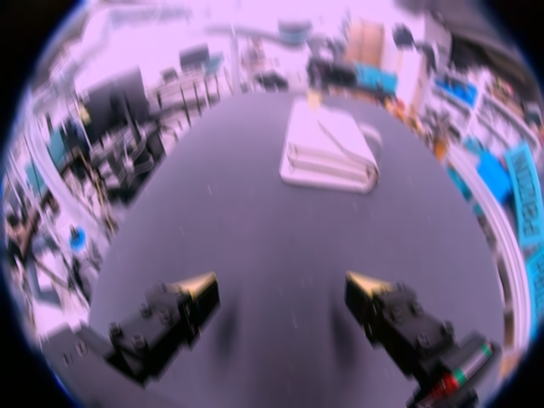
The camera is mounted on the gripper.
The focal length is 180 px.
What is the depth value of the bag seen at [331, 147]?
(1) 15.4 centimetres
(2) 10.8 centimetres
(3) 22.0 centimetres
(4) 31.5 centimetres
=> (3) 22.0 centimetres
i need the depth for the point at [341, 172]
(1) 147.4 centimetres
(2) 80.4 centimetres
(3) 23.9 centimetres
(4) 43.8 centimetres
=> (3) 23.9 centimetres
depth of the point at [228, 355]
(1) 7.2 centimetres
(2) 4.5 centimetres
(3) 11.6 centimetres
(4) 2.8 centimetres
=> (3) 11.6 centimetres
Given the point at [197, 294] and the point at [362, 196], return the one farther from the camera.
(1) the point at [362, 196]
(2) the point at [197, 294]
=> (1) the point at [362, 196]
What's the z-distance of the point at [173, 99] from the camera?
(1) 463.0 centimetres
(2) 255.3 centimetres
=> (2) 255.3 centimetres
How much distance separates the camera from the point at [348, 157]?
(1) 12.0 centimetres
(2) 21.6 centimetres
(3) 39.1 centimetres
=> (2) 21.6 centimetres
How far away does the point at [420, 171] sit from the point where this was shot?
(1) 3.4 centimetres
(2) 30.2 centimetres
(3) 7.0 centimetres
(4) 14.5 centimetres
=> (2) 30.2 centimetres
